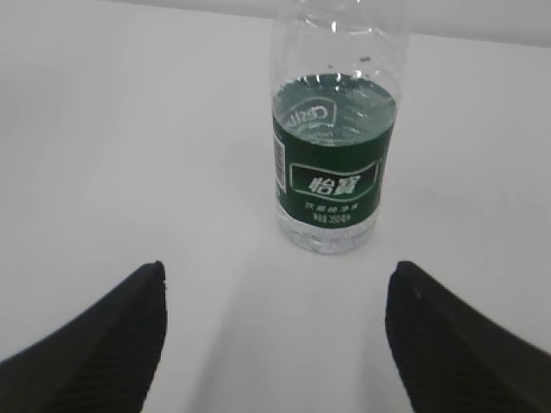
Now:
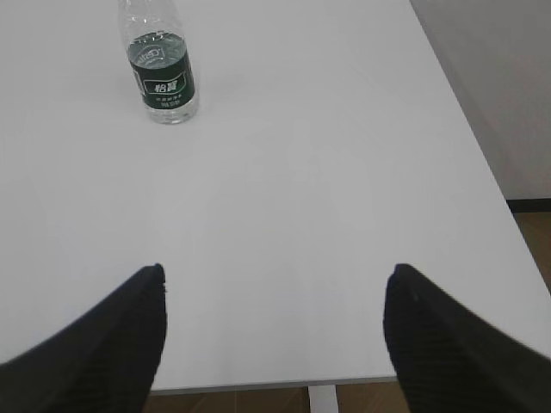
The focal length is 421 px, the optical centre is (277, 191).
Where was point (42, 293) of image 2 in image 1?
out of view
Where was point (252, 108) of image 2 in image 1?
[487, 253]
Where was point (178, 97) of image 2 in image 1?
[350, 209]
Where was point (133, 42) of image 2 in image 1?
[293, 81]
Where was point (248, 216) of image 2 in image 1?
out of view
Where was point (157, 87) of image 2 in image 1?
[317, 182]
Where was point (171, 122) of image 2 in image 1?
[320, 250]
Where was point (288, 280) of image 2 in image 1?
out of view
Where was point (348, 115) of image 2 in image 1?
out of view
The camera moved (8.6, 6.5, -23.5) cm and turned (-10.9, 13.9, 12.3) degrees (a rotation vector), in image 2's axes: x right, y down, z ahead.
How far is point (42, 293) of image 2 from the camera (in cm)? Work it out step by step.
In image 1: out of view, so can't triangulate
Depth by eye ~ 35.0 cm
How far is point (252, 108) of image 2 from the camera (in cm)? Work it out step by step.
In image 1: (487, 253)
Lens distortion: small
With the camera's turn undone = (487, 253) rotated by (10.9, -13.9, -12.3) degrees = (371, 139)
Shift in x = 371 - 252 = 119 px
Pixels from centre = 371 - 277 = 94 px
Depth = (focal length * move right - pixels from centre * move ahead) / shift = (421 * 8.6 - 94 * (-23.5)) / 119 = (3620.6 - (-2209)) / 119 = 5829.6 / 119 = 49.0 cm
